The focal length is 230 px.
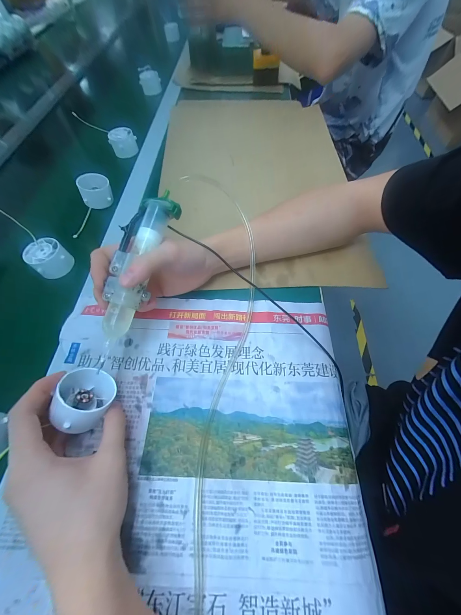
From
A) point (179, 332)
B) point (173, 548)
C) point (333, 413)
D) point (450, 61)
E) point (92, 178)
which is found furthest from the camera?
point (450, 61)

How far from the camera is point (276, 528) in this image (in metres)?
0.208

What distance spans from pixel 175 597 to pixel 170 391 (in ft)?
0.524

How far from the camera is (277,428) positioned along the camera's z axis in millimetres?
246

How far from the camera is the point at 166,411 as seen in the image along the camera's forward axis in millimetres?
253

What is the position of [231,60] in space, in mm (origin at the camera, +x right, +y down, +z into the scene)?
(3, -710, 669)

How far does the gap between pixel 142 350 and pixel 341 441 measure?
24.5 centimetres

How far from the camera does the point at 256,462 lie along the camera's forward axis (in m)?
0.232

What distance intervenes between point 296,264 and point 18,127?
1.338 meters

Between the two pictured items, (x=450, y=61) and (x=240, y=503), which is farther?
(x=450, y=61)

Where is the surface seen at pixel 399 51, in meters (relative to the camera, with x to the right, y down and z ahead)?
(0.397, -0.601, 0.548)

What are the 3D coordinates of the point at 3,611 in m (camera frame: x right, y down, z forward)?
(-0.178, 0.238, 0.183)

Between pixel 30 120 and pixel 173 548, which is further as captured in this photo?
pixel 30 120

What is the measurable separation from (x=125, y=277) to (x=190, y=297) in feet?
0.383

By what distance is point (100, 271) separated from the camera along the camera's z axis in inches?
9.42

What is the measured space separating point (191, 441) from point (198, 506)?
5.3 cm

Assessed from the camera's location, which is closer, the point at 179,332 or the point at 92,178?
the point at 179,332

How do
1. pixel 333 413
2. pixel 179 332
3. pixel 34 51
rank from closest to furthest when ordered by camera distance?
pixel 333 413
pixel 179 332
pixel 34 51

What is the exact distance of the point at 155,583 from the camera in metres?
0.190

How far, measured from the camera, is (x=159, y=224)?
277mm

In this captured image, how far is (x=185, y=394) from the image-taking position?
0.263 m

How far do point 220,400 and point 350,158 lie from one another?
90.2cm

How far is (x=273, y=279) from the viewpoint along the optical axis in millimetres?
340
